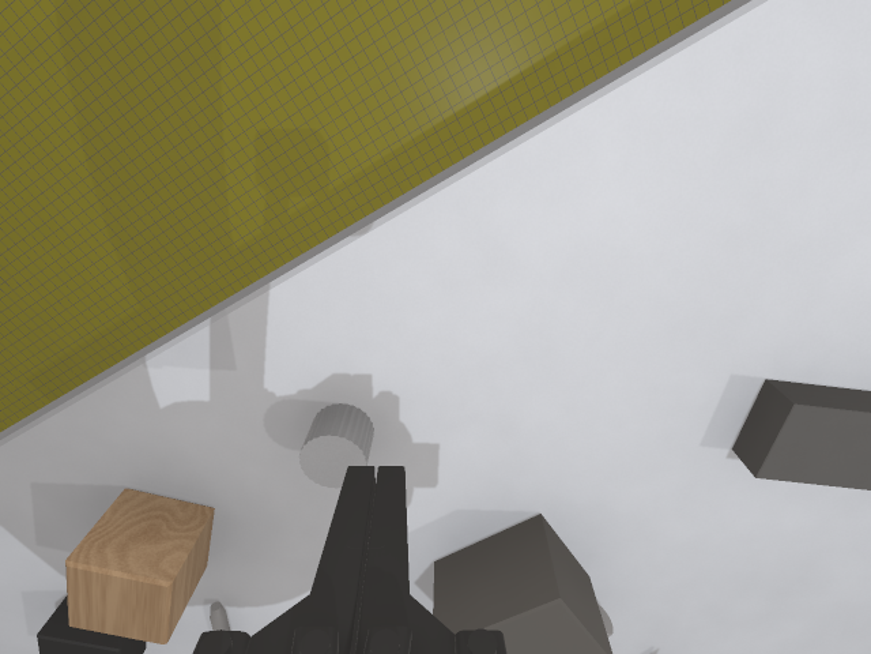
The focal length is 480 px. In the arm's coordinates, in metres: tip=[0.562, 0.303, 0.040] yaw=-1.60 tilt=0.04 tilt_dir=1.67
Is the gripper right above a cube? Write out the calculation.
Cube: at (139, 566)
Where the gripper would land: (401, 362)
Gap right in the image ≈ -0.098 m
Gap up in the image ≈ -0.075 m
Image right, in the arm's axes = (cos(yaw), sin(yaw)) = (cos(-1.60), sin(-1.60)) = (-0.029, -1.000)
Image up, in the arm's axes = (-sin(yaw), cos(yaw)) = (1.000, -0.029)
Move = gap right × image right + gap up × image up = -0.098 × (-0.029, -1.000) + (-0.075) × (1.000, -0.029) = (-0.072, 0.100) m
New position = tip + move = (0.562, 0.303) + (-0.072, 0.100) = (0.490, 0.403) m
Distance to move = √((-0.072)² + 0.100²) = 0.123 m
Lined up (within 0.02 m)? 0.123 ≥ 0.02, so no
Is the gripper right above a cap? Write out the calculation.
Cap: at (336, 444)
Where the gripper would land: (401, 362)
Gap right in the image ≈ -0.022 m
Gap up in the image ≈ -0.025 m
Image right, in the arm's axes = (cos(yaw), sin(yaw)) = (cos(-1.60), sin(-1.60)) = (-0.029, -1.000)
Image up, in the arm's axes = (-sin(yaw), cos(yaw)) = (1.000, -0.029)
Move = gap right × image right + gap up × image up = -0.022 × (-0.029, -1.000) + (-0.025) × (1.000, -0.029) = (-0.024, 0.023) m
New position = tip + move = (0.562, 0.303) + (-0.024, 0.023) = (0.538, 0.326) m
Distance to move = √((-0.024)² + 0.023²) = 0.033 m
Lined up (within 0.02 m)? 0.033 ≥ 0.02, so no
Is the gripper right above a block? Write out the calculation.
Block: at (521, 593)
Where the gripper would land: (401, 362)
Gap right in the image ≈ 0.049 m
Gap up in the image ≈ -0.083 m
Image right, in the arm's axes = (cos(yaw), sin(yaw)) = (cos(-1.60), sin(-1.60)) = (-0.029, -1.000)
Image up, in the arm's axes = (-sin(yaw), cos(yaw)) = (1.000, -0.029)
Move = gap right × image right + gap up × image up = 0.049 × (-0.029, -1.000) + (-0.083) × (1.000, -0.029) = (-0.084, -0.047) m
New position = tip + move = (0.562, 0.303) + (-0.084, -0.047) = (0.478, 0.256) m
Distance to move = √((-0.084)² + (-0.047)²) = 0.096 m
Lined up (within 0.02 m)? 0.096 ≥ 0.02, so no
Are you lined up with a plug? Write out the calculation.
Plug: at (218, 617)
Where the gripper would land: (401, 362)
Gap right in the image ≈ -0.092 m
Gap up in the image ≈ -0.147 m
Image right, in the arm's axes = (cos(yaw), sin(yaw)) = (cos(-1.60), sin(-1.60)) = (-0.029, -1.000)
Image up, in the arm's axes = (-sin(yaw), cos(yaw)) = (1.000, -0.029)
Move = gap right × image right + gap up × image up = -0.092 × (-0.029, -1.000) + (-0.147) × (1.000, -0.029) = (-0.144, 0.096) m
New position = tip + move = (0.562, 0.303) + (-0.144, 0.096) = (0.418, 0.399) m
Distance to move = √((-0.144)² + 0.096²) = 0.173 m
Lined up (within 0.02 m)? 0.173 ≥ 0.02, so no
